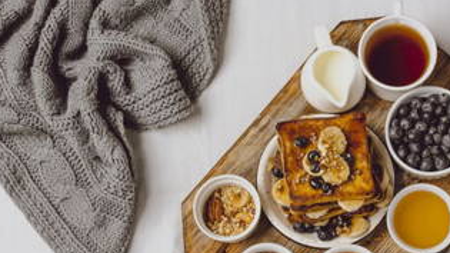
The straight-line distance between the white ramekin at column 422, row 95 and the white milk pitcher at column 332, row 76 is 100 mm.
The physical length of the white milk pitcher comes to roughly 95 mm.
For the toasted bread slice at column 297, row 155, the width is 102 mm.
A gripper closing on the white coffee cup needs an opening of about 85 mm.
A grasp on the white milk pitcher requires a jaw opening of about 66 mm.
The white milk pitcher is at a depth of 1118 mm.
